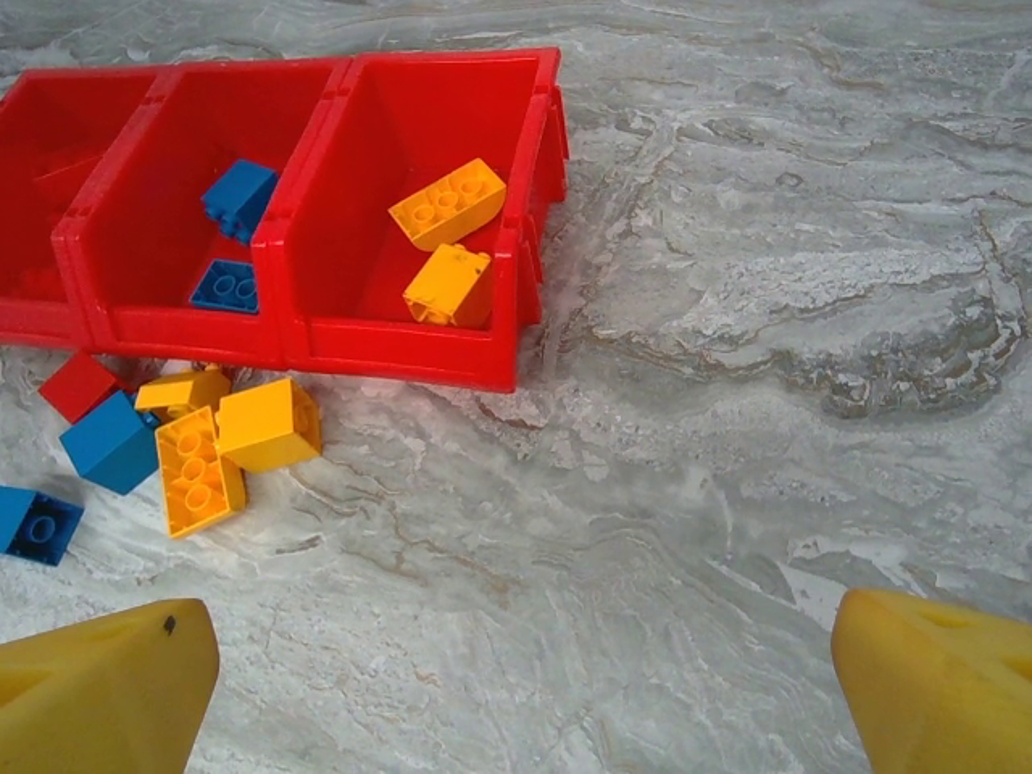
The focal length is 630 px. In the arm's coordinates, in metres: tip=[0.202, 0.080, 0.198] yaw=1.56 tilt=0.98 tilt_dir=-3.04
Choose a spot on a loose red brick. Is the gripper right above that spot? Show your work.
Loose red brick: pixel (78, 387)
Spot straight below the gripper: (606, 703)
Offset right in the picture ≈ -0.269 m
Offset up in the picture ≈ 0.158 m
Picture right, in the arm's axes = (cos(yaw), sin(yaw)) = (cos(1.56), sin(1.56)) = (0.011, 1.000)
Picture up, in the arm's axes = (-sin(yaw), cos(yaw)) = (-1.000, 0.011)
Move = offset right × picture right + offset up × picture up = -0.269 × (0.011, 1.000) + 0.158 × (-1.000, 0.011) = (-0.161, -0.267) m
Target = tip + move = (0.202, 0.080) + (-0.161, -0.267) = (0.041, -0.187) m
Distance to move = √((-0.161)² + (-0.267)²) = 0.312 m
Lined up (within 0.02 m)? 0.312 ≥ 0.02, so no
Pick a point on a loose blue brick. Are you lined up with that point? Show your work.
Loose blue brick: pixel (110, 442)
Spot straight below the gripper: (606, 703)
Offset right in the picture ≈ -0.237 m
Offset up in the picture ≈ 0.122 m
Picture right, in the arm's axes = (cos(yaw), sin(yaw)) = (cos(1.56), sin(1.56)) = (0.011, 1.000)
Picture up, in the arm's axes = (-sin(yaw), cos(yaw)) = (-1.000, 0.011)
Move = offset right × picture right + offset up × picture up = -0.237 × (0.011, 1.000) + 0.122 × (-1.000, 0.011) = (-0.125, -0.236) m
Target = tip + move = (0.202, 0.080) + (-0.125, -0.236) = (0.077, -0.156) m
Distance to move = √((-0.125)² + (-0.236)²) = 0.267 m
Lined up (within 0.02 m)? 0.267 ≥ 0.02, so no
